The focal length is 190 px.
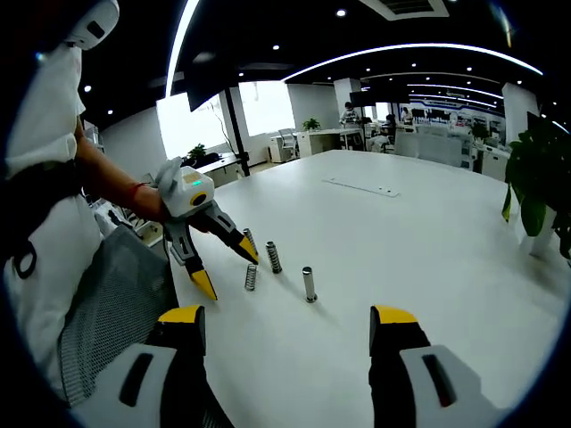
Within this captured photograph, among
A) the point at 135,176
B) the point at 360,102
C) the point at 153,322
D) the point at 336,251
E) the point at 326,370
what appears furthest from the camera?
the point at 135,176

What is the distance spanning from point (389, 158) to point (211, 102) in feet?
15.062

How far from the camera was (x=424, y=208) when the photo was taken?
398 millimetres

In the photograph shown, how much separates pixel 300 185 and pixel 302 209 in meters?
0.204

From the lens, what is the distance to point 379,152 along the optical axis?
3761 millimetres

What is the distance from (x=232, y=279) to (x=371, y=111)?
22.136ft

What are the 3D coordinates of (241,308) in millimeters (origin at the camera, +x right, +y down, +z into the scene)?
(-71, 129, 253)

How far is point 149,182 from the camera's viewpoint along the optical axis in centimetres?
311.9

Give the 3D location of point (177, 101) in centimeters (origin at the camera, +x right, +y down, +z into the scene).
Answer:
(-269.0, -291.7, 328.6)

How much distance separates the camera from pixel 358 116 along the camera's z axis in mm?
3816

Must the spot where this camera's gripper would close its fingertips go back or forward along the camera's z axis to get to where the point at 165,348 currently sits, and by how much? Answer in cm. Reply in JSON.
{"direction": "back", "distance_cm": 7.6}

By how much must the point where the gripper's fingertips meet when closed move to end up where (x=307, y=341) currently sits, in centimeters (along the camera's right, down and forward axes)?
(1.8, 8.2, 6.7)

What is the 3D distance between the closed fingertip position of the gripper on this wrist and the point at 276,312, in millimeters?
133

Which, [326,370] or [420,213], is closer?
[326,370]

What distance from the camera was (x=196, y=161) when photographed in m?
2.088

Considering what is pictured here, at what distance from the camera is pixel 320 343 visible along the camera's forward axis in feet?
0.611

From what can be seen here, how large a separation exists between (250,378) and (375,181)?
65.5 centimetres

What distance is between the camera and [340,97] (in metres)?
4.796

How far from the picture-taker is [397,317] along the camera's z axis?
72 millimetres

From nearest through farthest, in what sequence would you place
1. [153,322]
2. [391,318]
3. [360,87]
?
[391,318], [153,322], [360,87]

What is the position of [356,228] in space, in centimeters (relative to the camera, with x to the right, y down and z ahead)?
(14.3, 1.6, 38.3)

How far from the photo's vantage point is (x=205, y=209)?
283mm

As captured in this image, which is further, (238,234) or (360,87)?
(360,87)

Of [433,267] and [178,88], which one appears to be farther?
[178,88]

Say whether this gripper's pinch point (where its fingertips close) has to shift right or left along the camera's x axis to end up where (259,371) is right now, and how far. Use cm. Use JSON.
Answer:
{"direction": "left", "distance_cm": 3.8}

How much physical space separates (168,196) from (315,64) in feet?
16.649

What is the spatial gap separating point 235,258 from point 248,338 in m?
0.187
